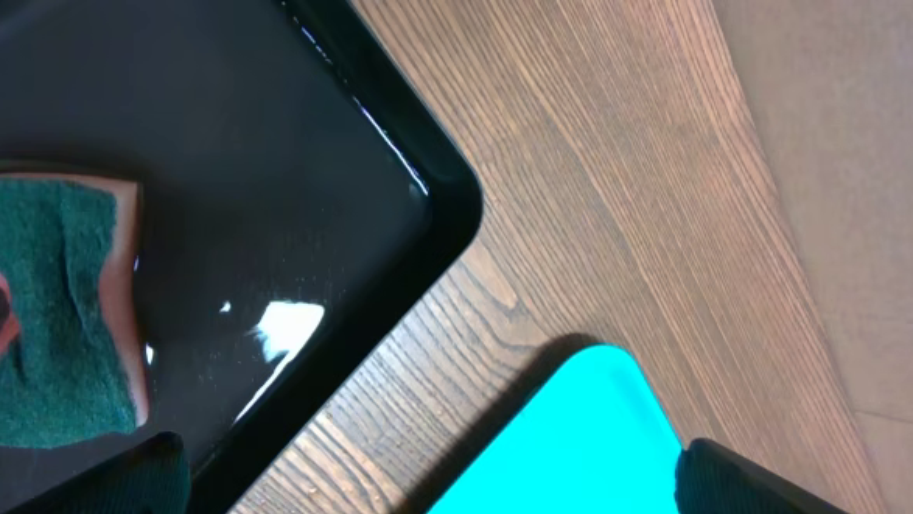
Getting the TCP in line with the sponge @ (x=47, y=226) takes 12.3 centimetres left and 1.7 centimetres up.
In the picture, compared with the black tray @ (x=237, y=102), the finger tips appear lower.
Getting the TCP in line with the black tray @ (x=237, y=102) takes 8.1 centimetres left and 4.7 centimetres up.
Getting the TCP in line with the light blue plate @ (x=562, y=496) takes 8.6 centimetres right and 20.2 centimetres down.
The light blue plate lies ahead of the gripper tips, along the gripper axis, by 16.7 centimetres.
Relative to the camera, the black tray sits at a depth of 20.9 centimetres.
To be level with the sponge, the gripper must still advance 8.1 centimetres.
